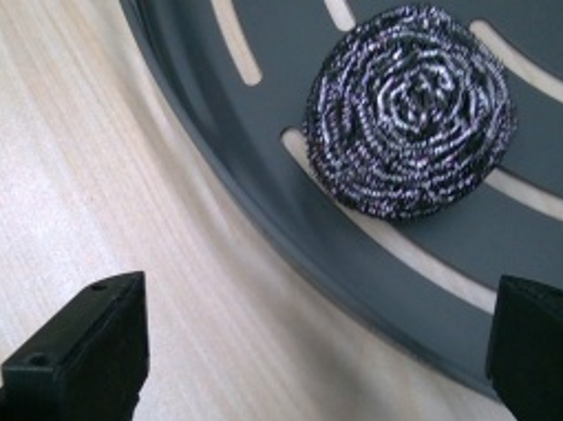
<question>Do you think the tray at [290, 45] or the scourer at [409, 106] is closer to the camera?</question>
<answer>the scourer</answer>
